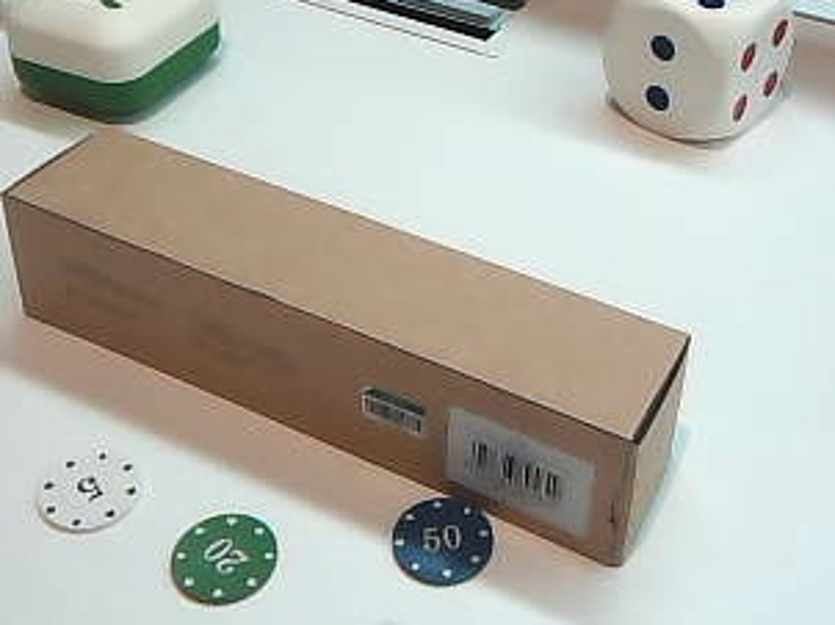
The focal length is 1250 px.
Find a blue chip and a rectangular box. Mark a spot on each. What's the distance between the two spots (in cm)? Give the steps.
Blue chip: at (446, 529), depth ≈ 48.4 cm
Rectangular box: at (441, 363), depth ≈ 46.5 cm
Offset in the image plane ≈ 6.7 cm
Depth offset = 48.4 - 46.5 = 1.9 cm
Straight-line distance = √(offset in the image plane² + depth offset²) = √(6.7² + 1.9²) = 7.0 cm
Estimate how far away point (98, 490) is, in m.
0.49
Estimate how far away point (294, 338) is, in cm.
49.5
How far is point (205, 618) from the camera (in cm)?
45.0
